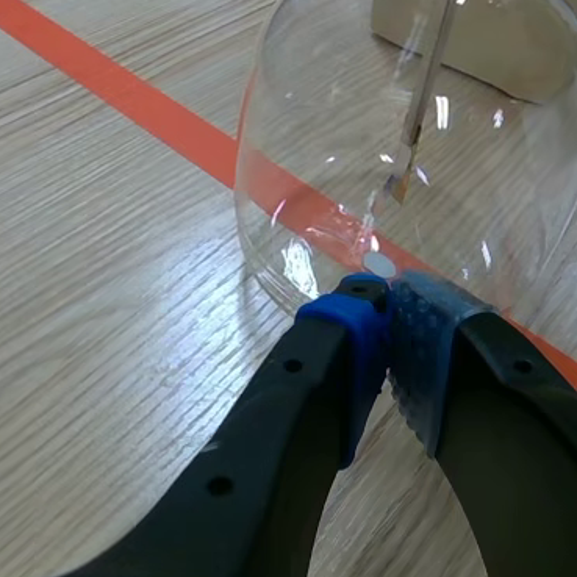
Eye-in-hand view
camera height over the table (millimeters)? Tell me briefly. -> It's 155 millimeters up.
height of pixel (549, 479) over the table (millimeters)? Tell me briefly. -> Its height is 81 millimeters.
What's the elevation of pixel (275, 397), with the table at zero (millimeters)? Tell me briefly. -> Its height is 79 millimeters.
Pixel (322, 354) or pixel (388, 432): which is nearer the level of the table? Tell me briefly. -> It's pixel (388, 432).
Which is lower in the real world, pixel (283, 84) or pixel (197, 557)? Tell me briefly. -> It's pixel (283, 84).
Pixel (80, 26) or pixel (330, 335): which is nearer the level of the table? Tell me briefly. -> Pixel (80, 26) is lower.
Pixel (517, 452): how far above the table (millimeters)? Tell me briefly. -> Its height is 76 millimeters.
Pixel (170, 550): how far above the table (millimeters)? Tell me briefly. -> It's 92 millimeters up.
